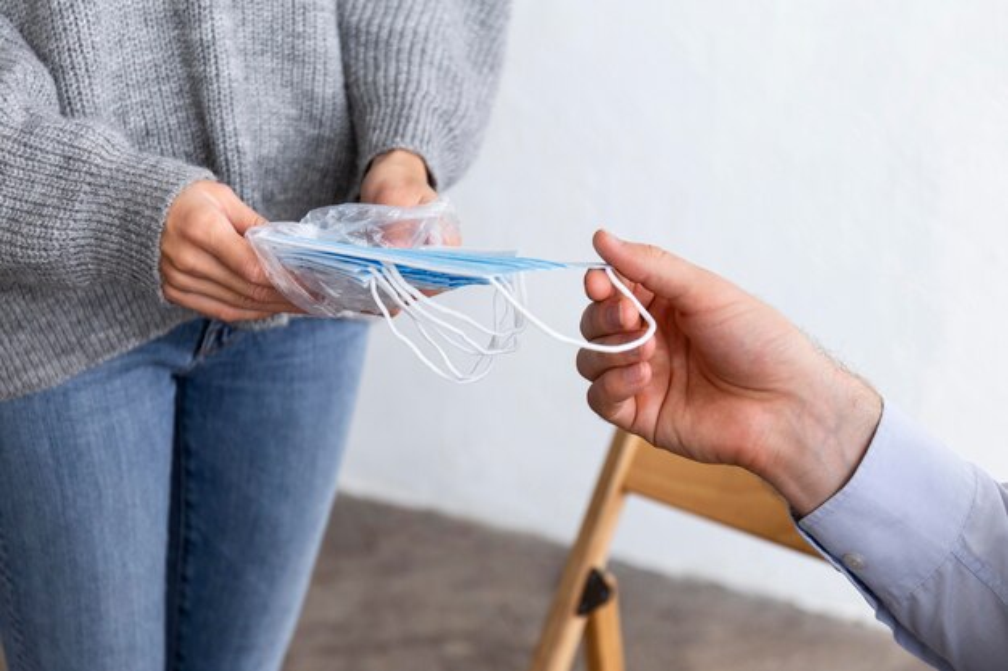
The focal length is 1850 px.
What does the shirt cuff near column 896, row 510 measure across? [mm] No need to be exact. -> 83
